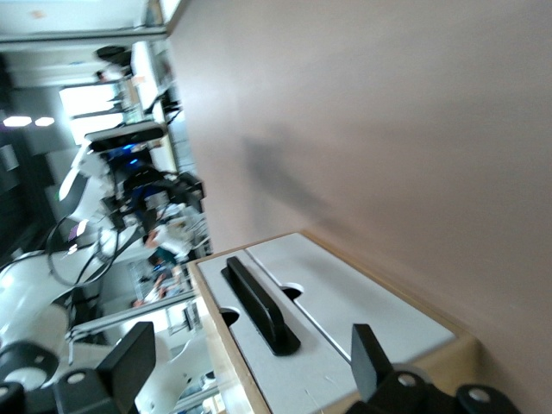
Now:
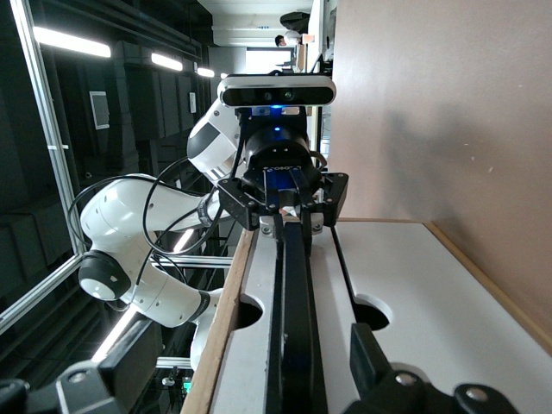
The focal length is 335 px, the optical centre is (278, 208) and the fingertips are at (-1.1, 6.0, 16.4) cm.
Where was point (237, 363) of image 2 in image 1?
[243, 336]
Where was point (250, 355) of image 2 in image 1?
[246, 331]
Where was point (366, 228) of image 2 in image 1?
[266, 245]
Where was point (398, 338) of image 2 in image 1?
[309, 297]
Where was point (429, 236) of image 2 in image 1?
[305, 239]
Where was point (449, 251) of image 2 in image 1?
[319, 245]
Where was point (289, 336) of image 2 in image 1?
[268, 308]
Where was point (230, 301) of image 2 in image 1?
[217, 313]
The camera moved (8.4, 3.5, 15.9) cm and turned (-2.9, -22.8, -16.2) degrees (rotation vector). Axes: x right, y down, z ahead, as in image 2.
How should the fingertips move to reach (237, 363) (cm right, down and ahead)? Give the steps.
In image 1: (243, 336)
Lens distortion: small
Without the rotation = (243, 336) rotated by (2.9, 22.8, 16.2) degrees = (344, 323)
Shift in x = 344 − 237 = 107 px
Pixels from centre = 344 − 278 = 66 px
Depth = (focal length × move right − pixels from centre × move ahead) ÷ shift = (335 × 8.4 − 66 × 15.9) ÷ 107 = (2814 − 1049.4) ÷ 107 = 1764.6 ÷ 107 = 16.5 cm
Right of the camera = (x − centre x) × depth ÷ focal length = (237 − 278) × 16.5 ÷ 335 = -2.0 cm
Down from the camera = (y − centre y) × depth ÷ focal length = (363 − 208) × 16.5 ÷ 335 = 7.6 cm
From the fingertips = (right, down, depth) − fingertips = (-2.0, 7.6, 16.5) − (-1.1, 6.0, 16.4) = (-0.9, 1.6, 0.1) cm
Between the fingers? maybe
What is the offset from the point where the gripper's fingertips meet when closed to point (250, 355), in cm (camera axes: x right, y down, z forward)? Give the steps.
In image 1: (246, 331)
Lens distortion: small
Without the rotation = (246, 331) rotated by (2.9, 22.8, 16.2) degrees = (348, 320)
Shift in x = 348 − 250 = 98 px
Pixels from centre = 348 − 278 = 70 px
Depth = (focal length × move right − pixels from centre × move ahead) ÷ shift = (335 × 8.4 − 70 × 15.9) ÷ 98 = (2814 − 1113) ÷ 98 = 1701 ÷ 98 = 17.4 cm
Right of the camera = (x − centre x) × depth ÷ focal length = (250 − 278) × 17.4 ÷ 335 = -1.5 cm
Down from the camera = (y − centre y) × depth ÷ focal length = (355 − 208) × 17.4 ÷ 335 = 7.6 cm
From the fingertips = (right, down, depth) − fingertips = (-1.5, 7.6, 17.4) − (-1.1, 6.0, 16.4) = (-0.4, 1.6, 1.0) cm
Between the fingers? maybe
